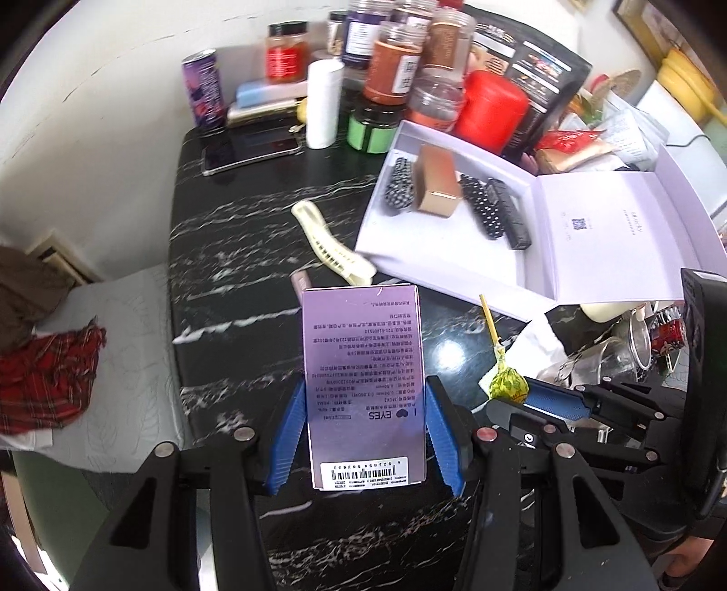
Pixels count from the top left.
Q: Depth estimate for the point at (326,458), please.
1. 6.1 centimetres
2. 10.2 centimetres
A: 2.
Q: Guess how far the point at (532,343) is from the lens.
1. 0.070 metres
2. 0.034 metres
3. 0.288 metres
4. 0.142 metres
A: 3.
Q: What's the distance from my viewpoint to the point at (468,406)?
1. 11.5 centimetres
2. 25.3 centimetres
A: 2.
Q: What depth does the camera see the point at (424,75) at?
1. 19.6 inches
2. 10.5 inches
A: 2.
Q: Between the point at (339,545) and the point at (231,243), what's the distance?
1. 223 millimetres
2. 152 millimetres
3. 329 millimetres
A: 3.
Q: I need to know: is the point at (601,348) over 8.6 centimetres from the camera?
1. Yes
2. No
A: 1.
